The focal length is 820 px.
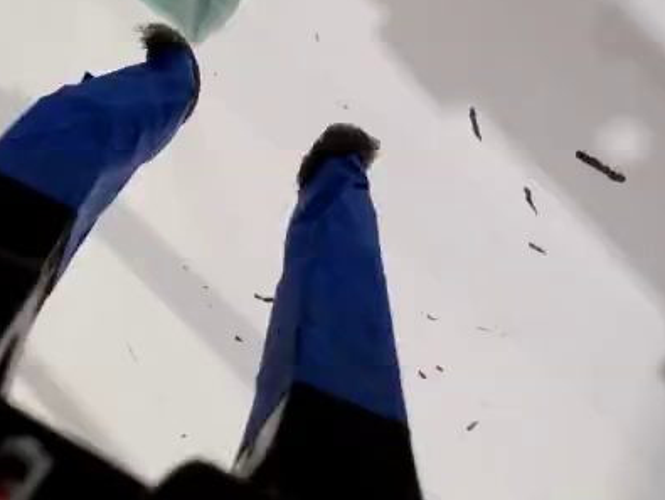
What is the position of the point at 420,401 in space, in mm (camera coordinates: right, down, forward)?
(32, 56, 309)

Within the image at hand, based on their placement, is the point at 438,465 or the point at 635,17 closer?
the point at 635,17

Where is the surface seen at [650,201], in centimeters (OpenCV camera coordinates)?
(8.8, -1.4, 23.3)

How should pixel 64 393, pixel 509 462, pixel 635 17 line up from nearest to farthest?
1. pixel 635 17
2. pixel 509 462
3. pixel 64 393

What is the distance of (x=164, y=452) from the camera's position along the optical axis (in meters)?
0.42

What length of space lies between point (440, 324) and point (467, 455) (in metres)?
0.05

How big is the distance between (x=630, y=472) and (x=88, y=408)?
28.9 centimetres

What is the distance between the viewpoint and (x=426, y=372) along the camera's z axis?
0.30 meters

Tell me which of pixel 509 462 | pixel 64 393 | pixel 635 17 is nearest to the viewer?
pixel 635 17

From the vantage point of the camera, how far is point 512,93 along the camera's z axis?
0.24 meters

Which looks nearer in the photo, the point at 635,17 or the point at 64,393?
the point at 635,17

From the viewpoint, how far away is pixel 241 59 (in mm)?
295

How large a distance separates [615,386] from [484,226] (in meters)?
0.06

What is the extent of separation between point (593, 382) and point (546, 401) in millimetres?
19

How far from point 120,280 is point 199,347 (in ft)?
0.17

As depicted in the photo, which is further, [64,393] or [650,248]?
[64,393]

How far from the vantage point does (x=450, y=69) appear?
9.87 inches

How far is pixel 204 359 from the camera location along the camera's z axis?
37.5 cm

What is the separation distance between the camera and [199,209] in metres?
0.34

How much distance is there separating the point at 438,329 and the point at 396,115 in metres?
0.08

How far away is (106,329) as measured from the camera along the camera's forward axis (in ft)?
1.35

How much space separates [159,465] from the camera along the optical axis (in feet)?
1.40

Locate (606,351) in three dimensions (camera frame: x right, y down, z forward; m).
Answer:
(0.083, 0.031, 0.258)
